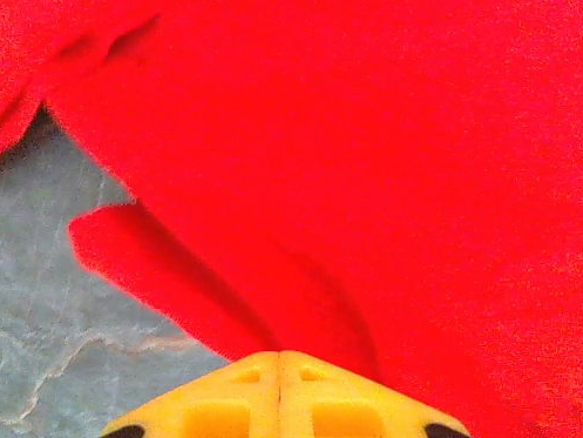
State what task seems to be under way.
Handling or folding cloth
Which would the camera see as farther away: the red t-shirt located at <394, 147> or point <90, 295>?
Point <90, 295>
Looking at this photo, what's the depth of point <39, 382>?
Approximately 17.4 cm
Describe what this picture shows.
A bright red piece of fabric with a few folds lies on a grey, stone-like surface, with a yellow gripper at the bottom edge.
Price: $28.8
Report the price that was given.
The price given is $28.8.
